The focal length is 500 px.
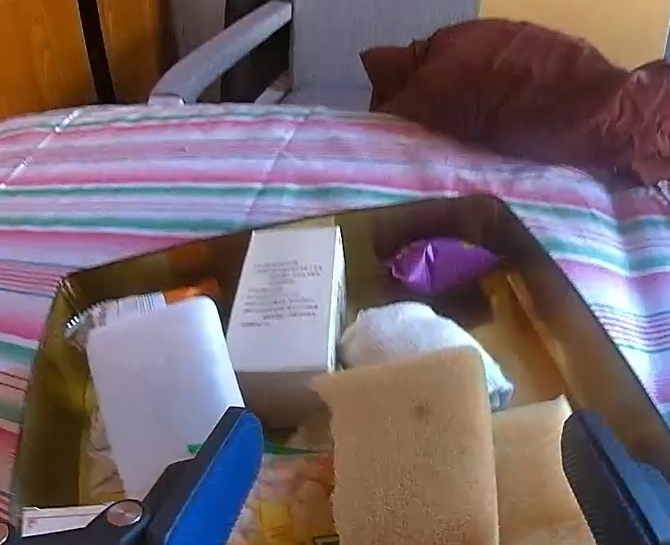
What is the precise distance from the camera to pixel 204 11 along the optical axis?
1245 mm

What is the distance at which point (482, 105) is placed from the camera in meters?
0.400

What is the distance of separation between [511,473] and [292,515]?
0.245 feet

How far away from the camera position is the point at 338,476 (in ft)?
0.446

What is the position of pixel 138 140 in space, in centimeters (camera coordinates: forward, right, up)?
(48.4, -21.1, 13.7)

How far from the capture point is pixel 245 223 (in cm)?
36.6

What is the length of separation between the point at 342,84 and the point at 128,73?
59.3cm

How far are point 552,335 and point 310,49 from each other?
0.873 meters

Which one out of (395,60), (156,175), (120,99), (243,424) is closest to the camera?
(243,424)

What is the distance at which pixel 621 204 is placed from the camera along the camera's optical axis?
1.210 ft

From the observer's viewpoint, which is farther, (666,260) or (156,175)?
(156,175)

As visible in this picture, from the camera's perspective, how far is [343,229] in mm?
288

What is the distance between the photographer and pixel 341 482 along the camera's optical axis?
0.134 m

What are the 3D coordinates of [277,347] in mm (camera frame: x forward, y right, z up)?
(216, -25, -33)

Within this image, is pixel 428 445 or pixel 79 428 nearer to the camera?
pixel 428 445

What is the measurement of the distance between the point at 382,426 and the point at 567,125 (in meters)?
0.314

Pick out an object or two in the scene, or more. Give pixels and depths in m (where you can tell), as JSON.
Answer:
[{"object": "white box", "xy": [289, 304], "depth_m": 0.232}, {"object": "tan sponge", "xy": [414, 473], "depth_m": 0.128}, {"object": "gold tin", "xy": [565, 319], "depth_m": 0.235}, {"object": "purple packet", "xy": [442, 263], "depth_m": 0.267}, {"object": "rolled white cloth", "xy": [414, 344]}]

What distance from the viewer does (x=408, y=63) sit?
0.600 meters
